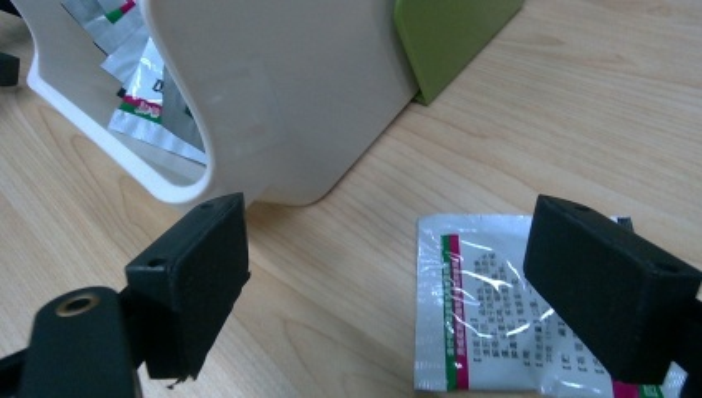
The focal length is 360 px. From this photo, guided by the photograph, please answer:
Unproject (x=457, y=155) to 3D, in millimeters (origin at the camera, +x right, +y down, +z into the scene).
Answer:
(53, -22, 178)

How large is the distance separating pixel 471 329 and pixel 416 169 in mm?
78

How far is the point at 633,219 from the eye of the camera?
14.9 cm

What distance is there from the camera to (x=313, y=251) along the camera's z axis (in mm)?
157

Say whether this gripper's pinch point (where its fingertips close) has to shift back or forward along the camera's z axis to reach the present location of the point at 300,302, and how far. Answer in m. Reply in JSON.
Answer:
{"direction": "forward", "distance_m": 0.032}

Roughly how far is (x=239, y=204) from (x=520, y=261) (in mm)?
112

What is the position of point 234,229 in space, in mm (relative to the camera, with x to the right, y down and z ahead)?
(-27, 7, 84)

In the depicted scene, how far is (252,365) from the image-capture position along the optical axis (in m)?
0.13

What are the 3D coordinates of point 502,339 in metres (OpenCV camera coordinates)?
(0.053, 0.049, 0.125)

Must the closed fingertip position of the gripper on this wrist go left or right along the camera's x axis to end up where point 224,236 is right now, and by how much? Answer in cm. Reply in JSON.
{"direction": "left", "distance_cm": 3.7}

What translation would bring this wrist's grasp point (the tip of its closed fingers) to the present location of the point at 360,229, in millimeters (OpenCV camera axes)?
(-5, 7, 48)

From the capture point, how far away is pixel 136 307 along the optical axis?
63 millimetres

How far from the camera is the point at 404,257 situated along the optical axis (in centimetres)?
15.1

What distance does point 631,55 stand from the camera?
0.672ft

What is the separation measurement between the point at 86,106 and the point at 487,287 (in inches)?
6.96

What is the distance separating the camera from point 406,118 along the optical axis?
0.645ft

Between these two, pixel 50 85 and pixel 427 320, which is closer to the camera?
pixel 427 320

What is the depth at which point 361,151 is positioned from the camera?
17.7 centimetres

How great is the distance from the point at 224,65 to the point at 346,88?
0.194 ft

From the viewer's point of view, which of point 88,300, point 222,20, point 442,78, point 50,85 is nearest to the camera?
point 88,300

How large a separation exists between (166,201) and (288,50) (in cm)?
6.0

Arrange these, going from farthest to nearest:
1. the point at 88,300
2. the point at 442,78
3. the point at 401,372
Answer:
the point at 442,78 → the point at 401,372 → the point at 88,300

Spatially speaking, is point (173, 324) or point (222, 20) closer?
point (173, 324)

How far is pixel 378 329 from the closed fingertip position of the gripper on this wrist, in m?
0.05

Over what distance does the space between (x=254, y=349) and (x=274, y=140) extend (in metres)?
0.08

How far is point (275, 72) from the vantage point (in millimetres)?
110

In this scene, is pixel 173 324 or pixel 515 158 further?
pixel 515 158
